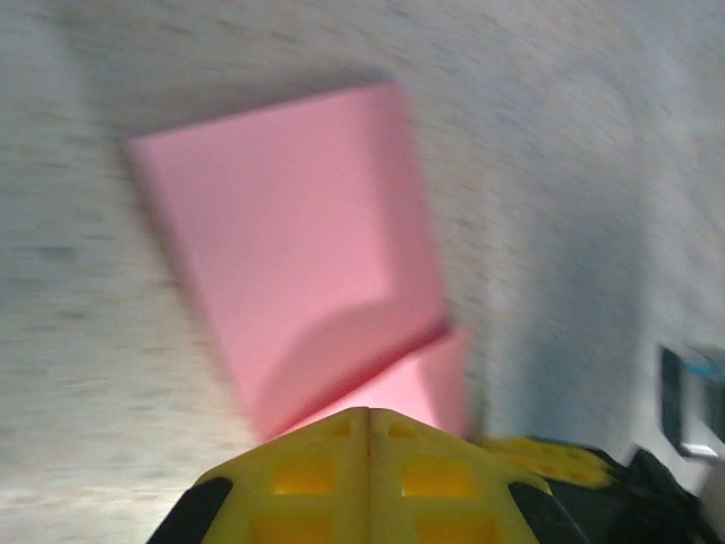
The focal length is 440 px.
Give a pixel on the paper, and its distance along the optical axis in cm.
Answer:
(295, 249), 15.1 cm

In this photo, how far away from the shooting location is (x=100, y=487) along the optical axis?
12.1 centimetres

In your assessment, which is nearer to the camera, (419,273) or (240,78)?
(240,78)

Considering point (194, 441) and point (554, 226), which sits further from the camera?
point (554, 226)

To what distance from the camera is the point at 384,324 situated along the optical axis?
17.9cm

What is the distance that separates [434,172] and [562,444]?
14.8 cm

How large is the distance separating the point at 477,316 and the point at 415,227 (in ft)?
0.203

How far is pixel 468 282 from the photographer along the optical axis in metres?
0.209

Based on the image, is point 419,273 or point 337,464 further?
point 419,273

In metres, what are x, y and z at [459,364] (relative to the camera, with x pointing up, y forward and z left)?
(-0.045, 0.211, -0.046)

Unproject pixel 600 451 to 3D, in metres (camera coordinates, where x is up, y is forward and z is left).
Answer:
(-0.087, 0.212, -0.116)

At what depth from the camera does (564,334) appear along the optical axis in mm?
271

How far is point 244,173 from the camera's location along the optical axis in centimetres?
13.7

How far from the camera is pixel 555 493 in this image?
0.178 m

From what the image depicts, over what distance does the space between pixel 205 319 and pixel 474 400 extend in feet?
0.475

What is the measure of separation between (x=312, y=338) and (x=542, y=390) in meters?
0.169

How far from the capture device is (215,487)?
62 millimetres

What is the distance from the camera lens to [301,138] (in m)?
0.148
